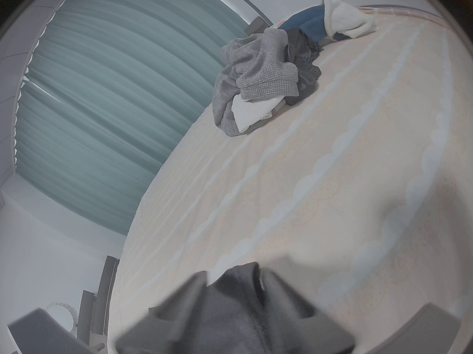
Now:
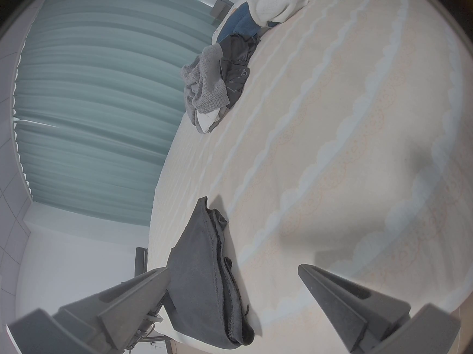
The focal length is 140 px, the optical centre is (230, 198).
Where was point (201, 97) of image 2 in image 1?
[260, 72]
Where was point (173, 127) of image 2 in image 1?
[176, 135]
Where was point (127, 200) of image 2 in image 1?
[109, 203]
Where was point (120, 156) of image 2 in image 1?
[112, 152]
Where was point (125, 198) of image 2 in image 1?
[107, 200]
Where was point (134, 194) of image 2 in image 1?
[118, 198]
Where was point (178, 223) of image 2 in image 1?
[166, 261]
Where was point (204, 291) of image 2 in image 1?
out of view
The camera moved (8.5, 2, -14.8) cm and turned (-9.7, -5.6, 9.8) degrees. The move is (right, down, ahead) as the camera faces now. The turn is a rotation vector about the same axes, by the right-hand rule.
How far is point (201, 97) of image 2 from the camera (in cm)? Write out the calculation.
In image 1: (260, 72)
Lens distortion: too large to triangulate
Depth ≈ 26.6 cm
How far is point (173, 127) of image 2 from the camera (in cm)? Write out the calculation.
In image 1: (176, 135)
Lens distortion: too large to triangulate
Depth ≈ 142.6 cm
